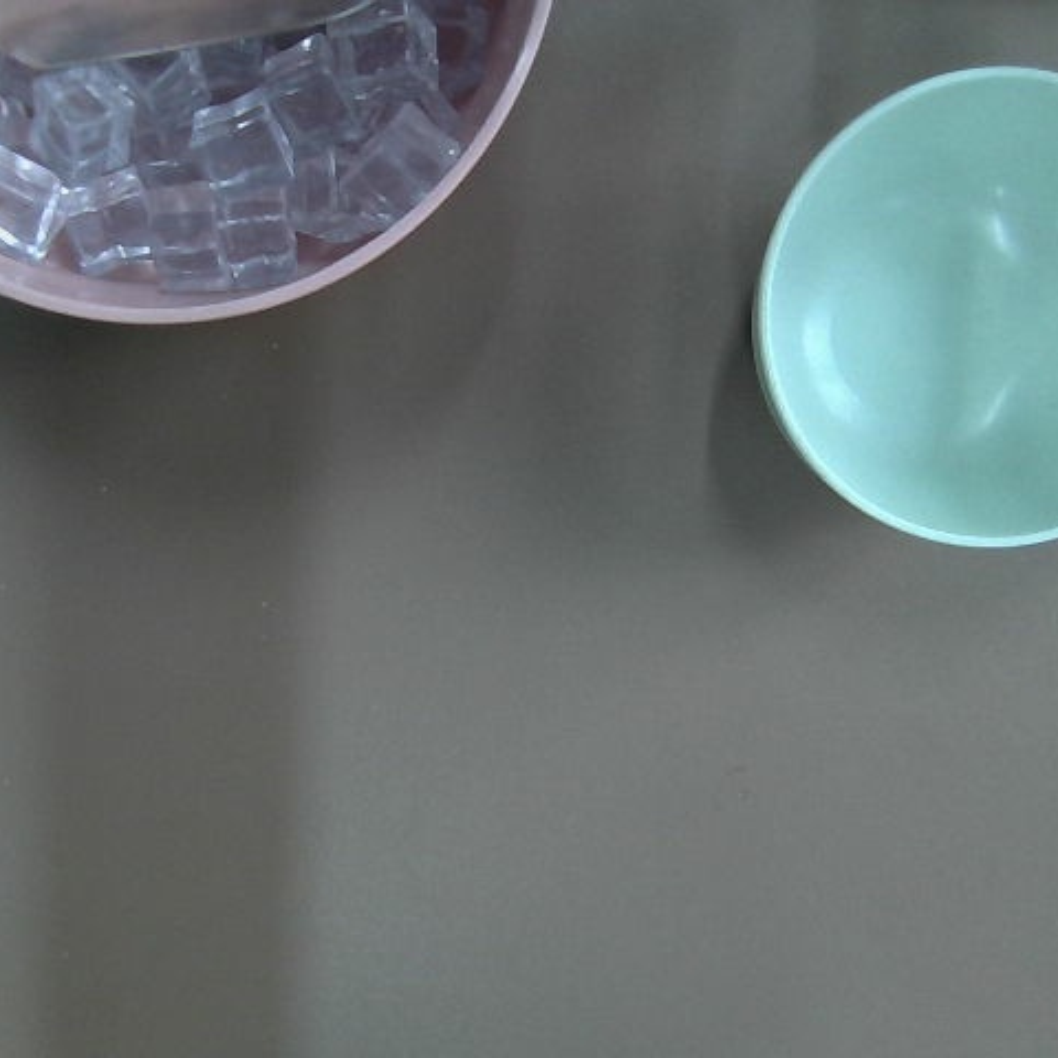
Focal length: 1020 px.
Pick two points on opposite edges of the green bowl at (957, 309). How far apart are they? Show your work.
Real size ≈ 13.4 cm
Edge pixels: (948, 73), (948, 543)
Size in pixels = 543 - 73 = 470 px
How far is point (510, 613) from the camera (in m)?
0.35
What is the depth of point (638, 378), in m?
0.35
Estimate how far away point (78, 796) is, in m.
0.36
